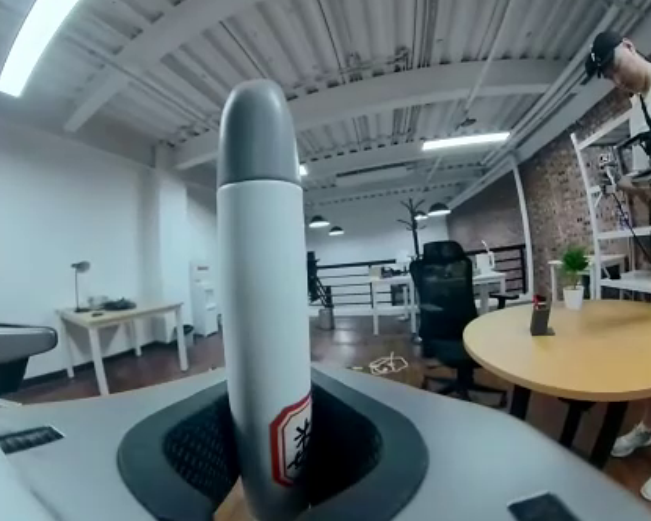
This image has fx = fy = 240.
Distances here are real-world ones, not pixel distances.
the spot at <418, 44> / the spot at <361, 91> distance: 0.90m.
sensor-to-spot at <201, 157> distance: 3.31m.
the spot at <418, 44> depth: 2.08m.
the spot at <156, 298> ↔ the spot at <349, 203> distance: 5.50m.
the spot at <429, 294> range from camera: 2.06m.
